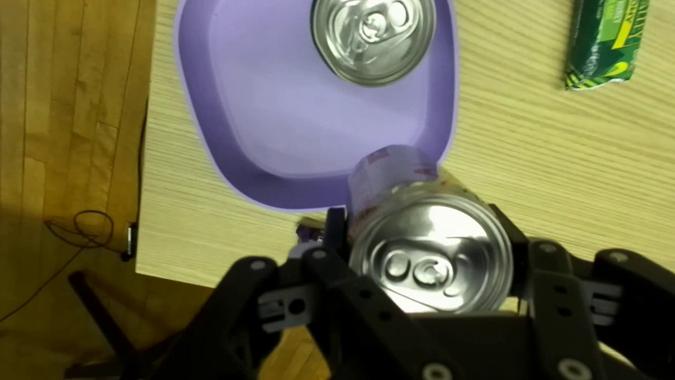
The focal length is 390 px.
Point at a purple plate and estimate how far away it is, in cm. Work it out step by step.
Location: (291, 123)
Endpoints: (188, 105), (456, 105)
Size in pixels = 456 - 188 = 268 px
Real size ≈ 18.9 cm
Distance from the camera = focal length · real size / size in pixels = 390 · 18.9 / 268 = 27.5 cm
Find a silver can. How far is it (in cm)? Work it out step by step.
Location: (373, 33)
Endpoints: (315, 43), (430, 43)
Size in pixels = 430 - 315 = 115 px
Real size ≈ 5.3 cm
Distance from the camera = focal length · real size / size in pixels = 390 · 5.3 / 115 = 18.0 cm
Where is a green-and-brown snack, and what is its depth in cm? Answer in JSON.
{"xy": [608, 28], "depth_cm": 25.6}
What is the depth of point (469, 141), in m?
0.315
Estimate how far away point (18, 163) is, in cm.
110.7
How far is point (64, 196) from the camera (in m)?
1.164
